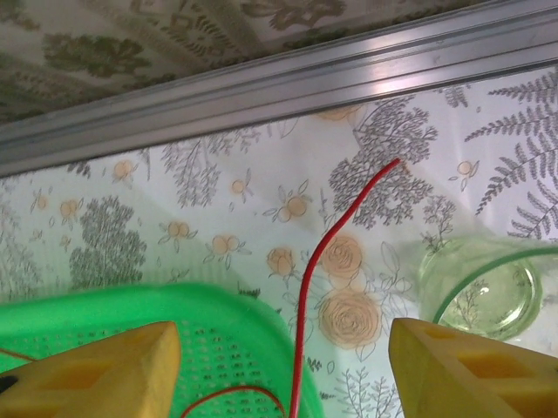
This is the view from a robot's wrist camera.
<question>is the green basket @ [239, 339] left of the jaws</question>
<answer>Yes</answer>
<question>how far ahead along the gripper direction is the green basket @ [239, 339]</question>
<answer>Roughly 3 cm ahead of the tips.</answer>
